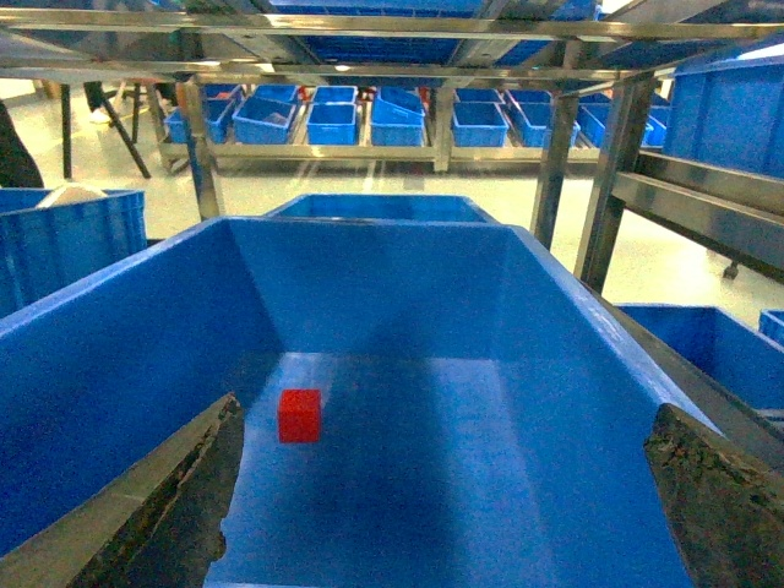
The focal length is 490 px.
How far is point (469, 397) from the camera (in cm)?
52.6
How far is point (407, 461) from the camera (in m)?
0.430
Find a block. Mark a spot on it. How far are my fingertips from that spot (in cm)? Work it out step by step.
Where the fingertips would meet: at (446, 414), depth ≈ 10.1 cm
Block: at (299, 417), depth ≈ 43.5 cm
Ahead = object depth − fingertip depth = 43.5 − 10.1 = 33.4 cm
Right of the fingertips ≈ -10.1 cm
Down from the fingertips ≈ 7.8 cm
Straight-line distance = √(ahead² + right² + down²) = √(33.4² + (-10.1)² + 7.8²) = 35.8 cm
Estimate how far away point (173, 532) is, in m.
0.073
